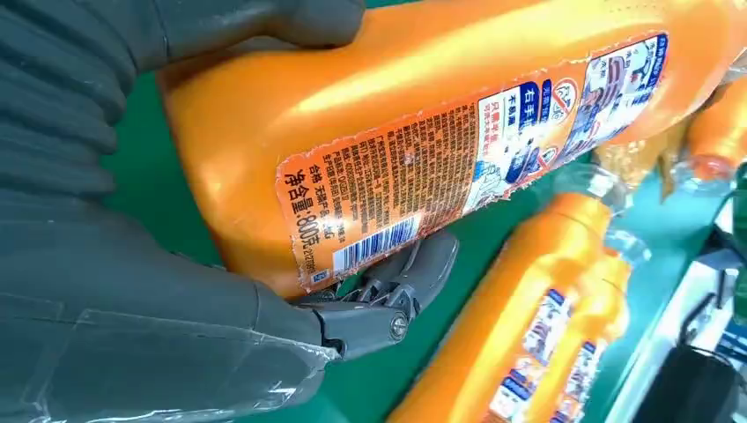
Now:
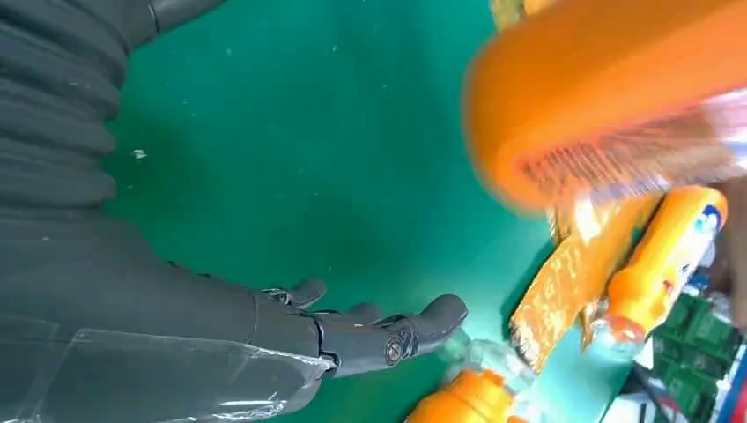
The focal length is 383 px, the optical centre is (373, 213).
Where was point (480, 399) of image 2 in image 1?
[579, 211]
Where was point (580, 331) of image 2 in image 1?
[659, 181]
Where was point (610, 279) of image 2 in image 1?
[689, 124]
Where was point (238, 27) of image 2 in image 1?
out of view
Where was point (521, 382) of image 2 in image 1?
[616, 195]
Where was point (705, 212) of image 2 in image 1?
out of view
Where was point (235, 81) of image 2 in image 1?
out of view
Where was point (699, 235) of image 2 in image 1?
out of view
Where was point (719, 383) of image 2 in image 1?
out of view
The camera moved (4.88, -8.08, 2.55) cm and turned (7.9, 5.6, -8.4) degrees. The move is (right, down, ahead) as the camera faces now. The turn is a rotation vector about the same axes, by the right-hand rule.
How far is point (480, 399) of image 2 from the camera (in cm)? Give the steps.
Match in image 1: (579, 211)
Lens distortion: small
With the camera's turn undone = (579, 211) rotated by (-7.9, -5.6, 8.4) degrees = (530, 289)
Parallax in y = 289 − 399 = -110 px
Pixels from centre = 289 − 213 = 76 px
Depth = (focal length × move down − pixels from centre × move ahead) ÷ parallax = (383 × (-8.08) − 76 × 2.55) ÷ (-110) = (-3094.64 − 193.8) ÷ (-110) = -3288.44 ÷ (-110) = 29.9 cm
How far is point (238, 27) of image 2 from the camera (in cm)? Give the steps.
Match in image 1: out of view, so can't triangulate
Depth ≈ 17.7 cm
